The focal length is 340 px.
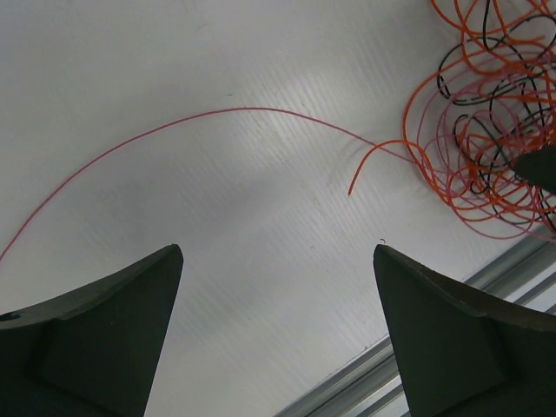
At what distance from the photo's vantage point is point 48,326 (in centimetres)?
6.6

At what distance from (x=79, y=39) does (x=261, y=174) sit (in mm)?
134

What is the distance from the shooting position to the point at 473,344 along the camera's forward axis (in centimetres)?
7.3

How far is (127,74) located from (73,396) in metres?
0.188

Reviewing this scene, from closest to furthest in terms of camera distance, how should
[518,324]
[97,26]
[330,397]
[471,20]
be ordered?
[518,324] < [97,26] < [471,20] < [330,397]

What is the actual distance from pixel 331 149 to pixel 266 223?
2.68 inches

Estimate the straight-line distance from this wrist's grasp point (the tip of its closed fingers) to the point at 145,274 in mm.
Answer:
57

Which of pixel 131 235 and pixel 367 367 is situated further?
pixel 367 367

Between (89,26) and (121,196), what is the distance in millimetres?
102

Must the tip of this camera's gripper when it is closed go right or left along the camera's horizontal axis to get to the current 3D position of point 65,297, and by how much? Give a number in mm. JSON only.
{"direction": "left", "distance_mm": 55}

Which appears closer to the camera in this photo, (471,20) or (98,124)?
(98,124)

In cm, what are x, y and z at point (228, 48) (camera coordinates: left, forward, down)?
(3.2, 21.2, -10.4)

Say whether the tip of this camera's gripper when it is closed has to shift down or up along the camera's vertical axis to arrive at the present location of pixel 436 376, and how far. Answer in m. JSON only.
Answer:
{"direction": "down", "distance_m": 0.027}

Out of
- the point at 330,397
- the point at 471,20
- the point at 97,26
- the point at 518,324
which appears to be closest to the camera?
the point at 518,324

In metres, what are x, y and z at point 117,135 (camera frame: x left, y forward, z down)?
(0.102, 0.212, -0.049)

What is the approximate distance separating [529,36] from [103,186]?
0.314 m

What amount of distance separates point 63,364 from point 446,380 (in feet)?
0.293

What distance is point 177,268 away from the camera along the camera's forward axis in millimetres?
144

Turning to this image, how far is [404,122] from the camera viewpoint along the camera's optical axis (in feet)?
0.789

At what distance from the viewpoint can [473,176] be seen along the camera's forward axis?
0.853 feet

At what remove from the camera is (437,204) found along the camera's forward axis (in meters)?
0.260

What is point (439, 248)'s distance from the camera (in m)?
0.269

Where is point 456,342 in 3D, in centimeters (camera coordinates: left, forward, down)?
(-4.2, 8.0, 3.1)

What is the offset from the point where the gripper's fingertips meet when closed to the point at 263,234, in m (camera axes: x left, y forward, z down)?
(0.010, 0.091, -0.003)

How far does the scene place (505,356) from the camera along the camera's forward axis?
2.48 inches

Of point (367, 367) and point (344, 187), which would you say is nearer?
point (344, 187)

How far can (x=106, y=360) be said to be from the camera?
0.086 m
